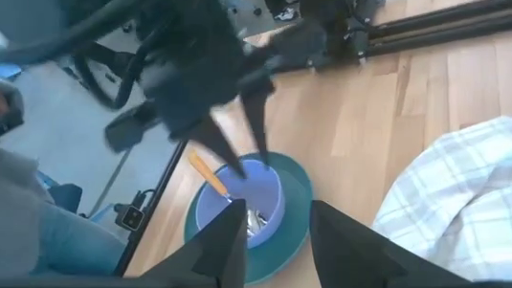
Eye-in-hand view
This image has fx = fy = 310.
Q1. In gripper-forward terms, how far away is the bowl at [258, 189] from the tips?
a: 15.2 centimeters
b: 38.5 centimeters
c: 24.2 centimeters
d: 61.3 centimeters
A1. b

Q2. How far is the white checked cloth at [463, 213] from where the fingertips are?
a: 61.9 centimeters
b: 19.7 centimeters
c: 34.9 centimeters
A2. c

